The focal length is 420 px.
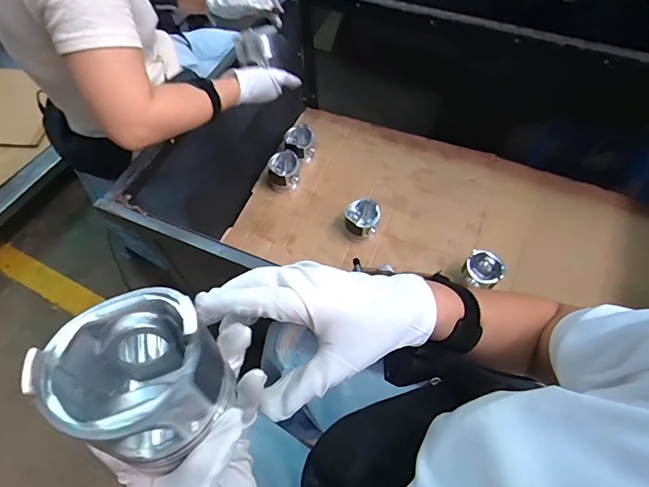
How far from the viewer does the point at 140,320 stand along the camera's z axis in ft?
0.804

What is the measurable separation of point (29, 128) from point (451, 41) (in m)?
1.298

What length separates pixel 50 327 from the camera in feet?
4.085

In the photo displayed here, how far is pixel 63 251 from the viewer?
1.358m

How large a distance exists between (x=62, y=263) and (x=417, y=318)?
1371 mm

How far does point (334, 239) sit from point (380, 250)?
0.116 metres

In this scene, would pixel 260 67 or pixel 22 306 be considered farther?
pixel 22 306

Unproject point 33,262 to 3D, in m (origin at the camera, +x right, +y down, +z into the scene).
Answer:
(-0.923, 0.061, 1.341)

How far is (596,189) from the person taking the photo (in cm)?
105.7

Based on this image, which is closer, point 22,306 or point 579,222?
point 579,222

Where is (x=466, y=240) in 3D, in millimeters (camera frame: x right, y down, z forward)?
(346, -7, 1028)

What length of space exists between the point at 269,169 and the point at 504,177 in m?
0.591

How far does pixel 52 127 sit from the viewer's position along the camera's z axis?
2.745 ft

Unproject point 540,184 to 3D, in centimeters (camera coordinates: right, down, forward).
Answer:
(52.8, -14.5, 103.3)

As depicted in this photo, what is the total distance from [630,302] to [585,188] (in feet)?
1.046

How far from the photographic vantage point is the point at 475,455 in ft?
0.902

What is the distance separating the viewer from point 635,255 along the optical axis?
3.416 ft

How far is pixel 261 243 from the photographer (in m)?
1.039

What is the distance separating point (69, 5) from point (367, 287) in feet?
1.700

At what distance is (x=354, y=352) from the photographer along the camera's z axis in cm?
29.9

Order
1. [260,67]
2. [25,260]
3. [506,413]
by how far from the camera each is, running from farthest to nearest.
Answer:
[25,260]
[260,67]
[506,413]

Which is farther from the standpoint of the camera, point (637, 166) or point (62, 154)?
point (637, 166)

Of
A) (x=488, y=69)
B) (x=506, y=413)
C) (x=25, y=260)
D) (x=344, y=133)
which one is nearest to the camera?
(x=506, y=413)
